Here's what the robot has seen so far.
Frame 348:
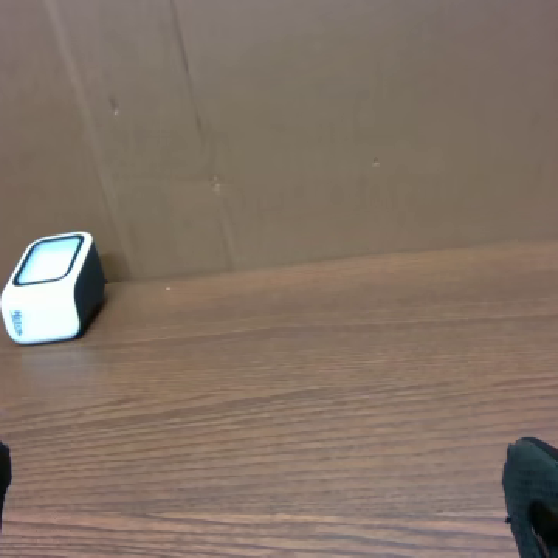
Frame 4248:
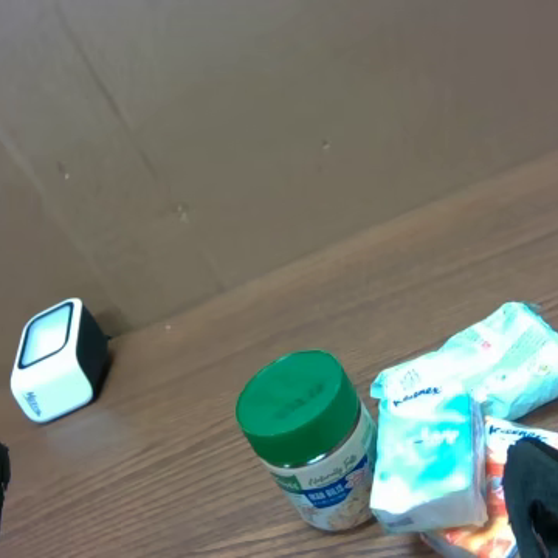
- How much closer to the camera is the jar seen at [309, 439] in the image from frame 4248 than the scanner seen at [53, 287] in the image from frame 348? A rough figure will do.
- 30 cm
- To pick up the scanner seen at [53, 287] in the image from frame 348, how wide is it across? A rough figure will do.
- 12 cm
